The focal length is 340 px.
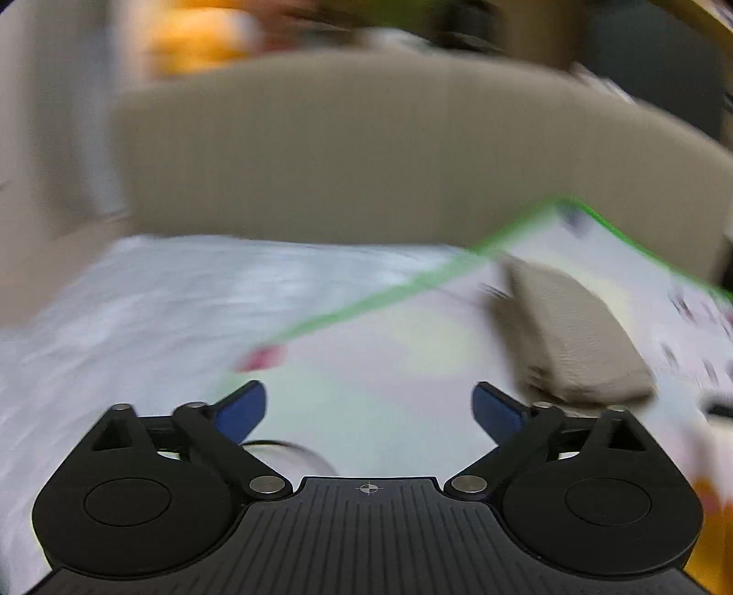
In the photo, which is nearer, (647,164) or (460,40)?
(647,164)

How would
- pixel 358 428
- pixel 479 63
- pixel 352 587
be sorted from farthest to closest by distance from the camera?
pixel 479 63 → pixel 358 428 → pixel 352 587

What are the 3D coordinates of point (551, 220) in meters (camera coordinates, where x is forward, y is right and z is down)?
(0.529, 0.312, -0.142)

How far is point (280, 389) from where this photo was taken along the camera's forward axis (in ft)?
1.030

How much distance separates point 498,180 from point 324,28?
495 millimetres

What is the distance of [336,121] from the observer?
1.671ft

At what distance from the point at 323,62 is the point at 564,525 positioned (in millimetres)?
613

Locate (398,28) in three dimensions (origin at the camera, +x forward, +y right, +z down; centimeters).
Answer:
(63.8, 5.9, -67.7)

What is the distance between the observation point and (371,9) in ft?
2.014

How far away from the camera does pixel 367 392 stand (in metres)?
0.320

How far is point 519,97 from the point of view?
0.445 meters

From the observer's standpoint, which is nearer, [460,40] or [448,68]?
[448,68]

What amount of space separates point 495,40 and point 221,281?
1.109 m

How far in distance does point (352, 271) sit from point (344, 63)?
34.8 centimetres

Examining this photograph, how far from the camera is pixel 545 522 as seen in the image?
45 millimetres

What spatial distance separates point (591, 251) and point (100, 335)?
0.804m

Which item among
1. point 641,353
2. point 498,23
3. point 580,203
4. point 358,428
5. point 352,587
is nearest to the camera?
point 352,587

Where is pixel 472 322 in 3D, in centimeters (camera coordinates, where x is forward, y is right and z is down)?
(40.6, 12.0, 2.6)

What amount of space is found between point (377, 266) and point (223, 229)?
35.3 cm

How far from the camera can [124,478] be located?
5.0 cm

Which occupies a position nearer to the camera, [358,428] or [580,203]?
[358,428]

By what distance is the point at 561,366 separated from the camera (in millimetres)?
272

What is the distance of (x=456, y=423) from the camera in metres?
0.297
